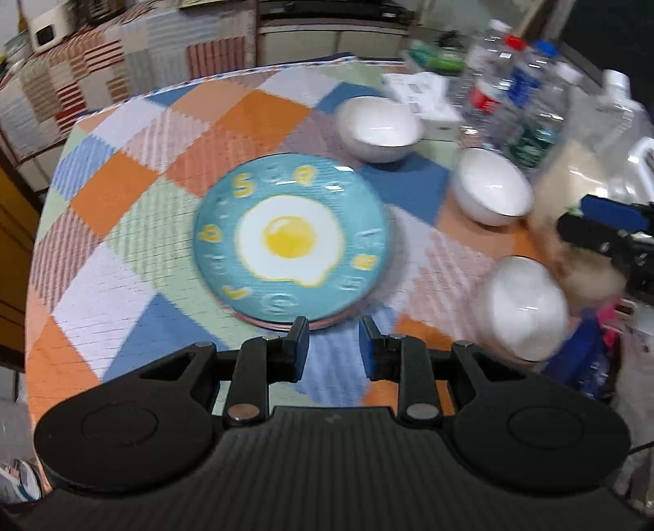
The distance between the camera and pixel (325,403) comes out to twenty-six centimetres.
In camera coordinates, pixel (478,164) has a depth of thirty-nine centimetres.
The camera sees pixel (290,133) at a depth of forty-four centimetres.
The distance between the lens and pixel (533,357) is twenty-four centimetres.
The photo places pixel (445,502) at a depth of three centimetres.
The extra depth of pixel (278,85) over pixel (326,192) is fifteen centimetres.
